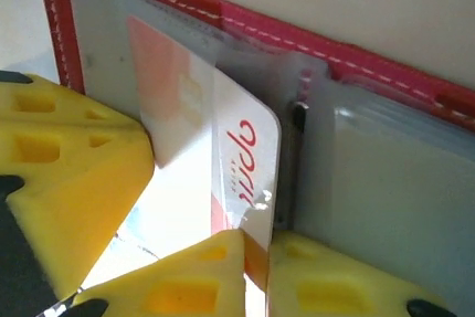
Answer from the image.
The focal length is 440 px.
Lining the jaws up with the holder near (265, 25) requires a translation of zero centimetres right and five centimetres up.
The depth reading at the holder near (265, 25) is eight centimetres.
